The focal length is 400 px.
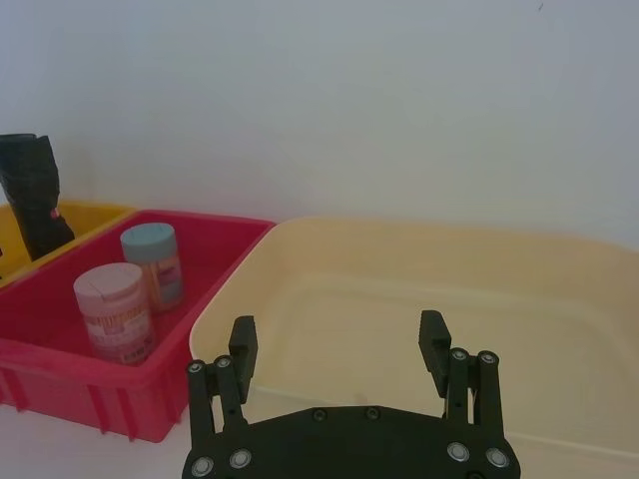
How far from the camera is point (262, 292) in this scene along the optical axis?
38.2 centimetres

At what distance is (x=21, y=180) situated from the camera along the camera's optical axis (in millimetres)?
407

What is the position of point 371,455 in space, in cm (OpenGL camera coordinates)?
(1.3, -5.5, -10.0)

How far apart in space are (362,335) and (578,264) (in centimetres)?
22.7

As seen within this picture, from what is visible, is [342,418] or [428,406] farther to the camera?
[428,406]

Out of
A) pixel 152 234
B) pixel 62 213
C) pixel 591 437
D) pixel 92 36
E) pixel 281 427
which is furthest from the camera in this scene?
pixel 62 213

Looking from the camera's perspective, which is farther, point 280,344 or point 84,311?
point 280,344

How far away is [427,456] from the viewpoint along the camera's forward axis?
0.10 metres

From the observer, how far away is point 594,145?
0.37m

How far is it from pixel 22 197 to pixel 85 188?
4.07 inches

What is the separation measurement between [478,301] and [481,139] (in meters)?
0.17

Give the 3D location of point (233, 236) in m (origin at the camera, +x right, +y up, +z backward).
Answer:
(-0.100, 0.003, -0.453)

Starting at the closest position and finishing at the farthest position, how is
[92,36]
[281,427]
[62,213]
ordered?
1. [281,427]
2. [92,36]
3. [62,213]

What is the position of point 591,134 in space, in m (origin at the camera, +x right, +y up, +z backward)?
(0.253, 0.097, -0.362)

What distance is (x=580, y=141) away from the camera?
0.37 metres

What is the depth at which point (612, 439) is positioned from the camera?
0.903 feet

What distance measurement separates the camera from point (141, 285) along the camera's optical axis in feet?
1.03

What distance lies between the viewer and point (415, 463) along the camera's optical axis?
97 millimetres

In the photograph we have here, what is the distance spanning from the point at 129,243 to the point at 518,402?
1.183 feet

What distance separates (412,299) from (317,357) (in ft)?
0.43

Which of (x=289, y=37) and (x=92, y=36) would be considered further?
(x=92, y=36)

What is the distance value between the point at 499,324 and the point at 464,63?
9.93 inches

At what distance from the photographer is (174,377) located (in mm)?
268
